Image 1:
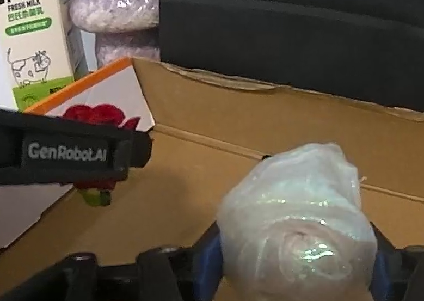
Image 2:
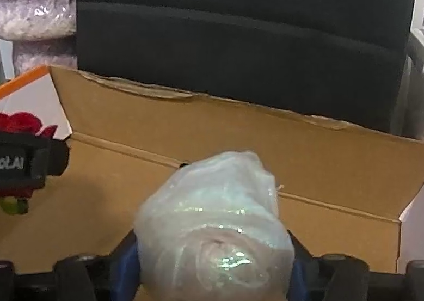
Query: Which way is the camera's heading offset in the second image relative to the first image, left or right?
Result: right
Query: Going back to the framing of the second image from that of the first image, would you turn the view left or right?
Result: right
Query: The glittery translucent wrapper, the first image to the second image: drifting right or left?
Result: left
